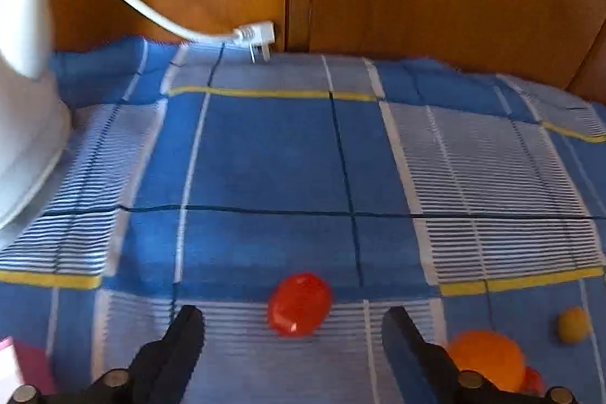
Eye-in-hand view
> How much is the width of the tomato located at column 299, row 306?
My estimate is 0.025 meters.
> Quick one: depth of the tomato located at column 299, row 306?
0.142 meters from the camera.
